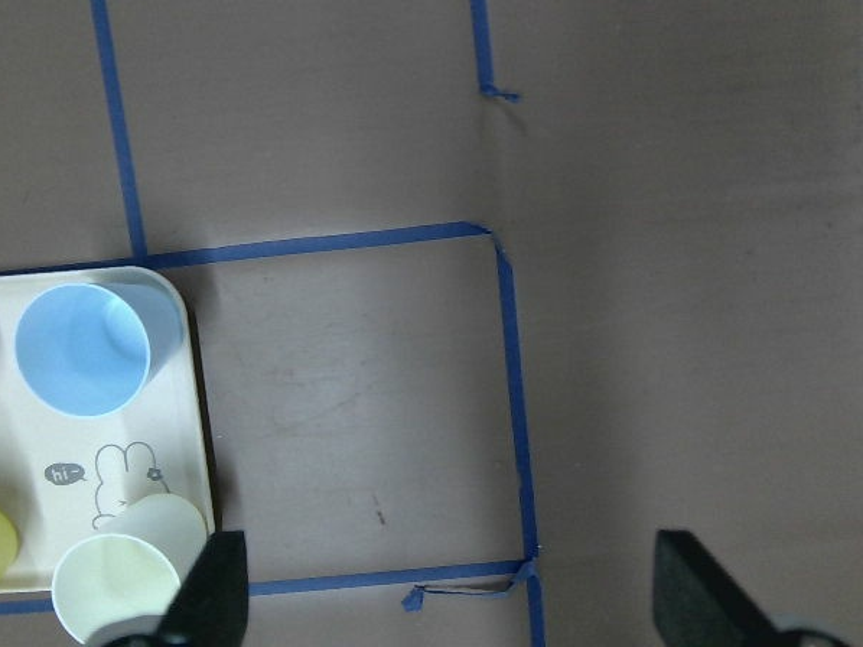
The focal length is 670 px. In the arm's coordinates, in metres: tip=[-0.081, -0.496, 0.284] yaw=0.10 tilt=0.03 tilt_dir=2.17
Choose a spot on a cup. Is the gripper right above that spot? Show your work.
Cup: at (123, 574)
Going straight down, the gripper lands at: (432, 349)
Error right in the image ≈ -0.211 m
Error up in the image ≈ -0.147 m
Image right, in the arm's axes = (cos(yaw), sin(yaw)) = (cos(0.10), sin(0.10)) = (0.995, 0.100)
Image up, in the arm's axes = (-sin(yaw), cos(yaw)) = (-0.100, 0.995)
Move = error right × image right + error up × image up = -0.211 × (0.995, 0.100) + (-0.147) × (-0.100, 0.995) = (-0.195, -0.167) m
Target = tip + move = (-0.081, -0.496) + (-0.195, -0.167) = (-0.276, -0.663) m
Length of the move = √((-0.195)² + (-0.167)²) = 0.257 m
Lined up (within 0.02 m)? 0.257 ≥ 0.02, so no
